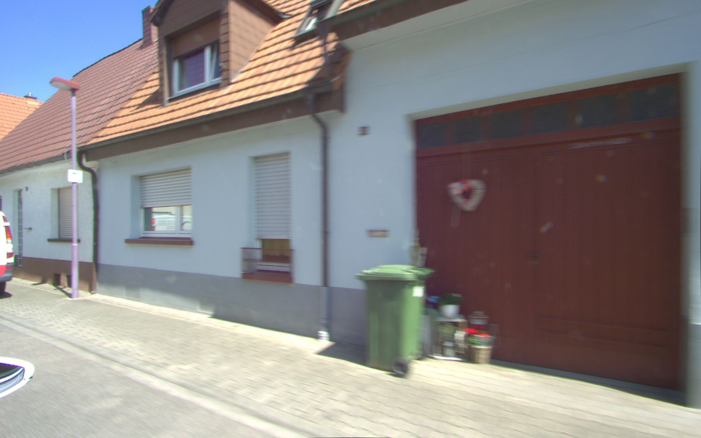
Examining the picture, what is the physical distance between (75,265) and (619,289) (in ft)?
36.3

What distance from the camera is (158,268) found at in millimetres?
7087

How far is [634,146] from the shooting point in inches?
135

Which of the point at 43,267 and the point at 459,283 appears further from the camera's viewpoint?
the point at 43,267

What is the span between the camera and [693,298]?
124 inches

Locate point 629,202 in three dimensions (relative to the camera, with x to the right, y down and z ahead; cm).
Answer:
(269, -21, 346)

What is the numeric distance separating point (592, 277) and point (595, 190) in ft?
2.76

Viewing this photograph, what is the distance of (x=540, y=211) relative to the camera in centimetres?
386

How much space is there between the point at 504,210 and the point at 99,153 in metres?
8.23

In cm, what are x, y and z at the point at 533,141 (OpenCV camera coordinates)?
(199, -87, 389)

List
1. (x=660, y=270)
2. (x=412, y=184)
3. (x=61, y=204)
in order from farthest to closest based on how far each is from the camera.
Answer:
(x=61, y=204) > (x=412, y=184) > (x=660, y=270)

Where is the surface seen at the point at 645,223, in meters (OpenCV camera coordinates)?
(2.79, -0.02, 3.40)

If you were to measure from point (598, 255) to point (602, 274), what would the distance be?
184 mm

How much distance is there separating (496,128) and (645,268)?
6.36 feet

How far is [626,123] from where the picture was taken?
345 centimetres

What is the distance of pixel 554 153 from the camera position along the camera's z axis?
12.4 feet

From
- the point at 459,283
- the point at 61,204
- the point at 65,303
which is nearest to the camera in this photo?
the point at 459,283

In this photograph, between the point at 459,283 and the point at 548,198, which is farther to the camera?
the point at 459,283

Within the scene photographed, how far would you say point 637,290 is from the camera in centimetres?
341

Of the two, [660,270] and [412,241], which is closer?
[660,270]

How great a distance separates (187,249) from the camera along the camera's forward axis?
6.62 meters

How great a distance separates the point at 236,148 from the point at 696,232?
18.9 ft

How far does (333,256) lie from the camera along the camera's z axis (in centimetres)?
491
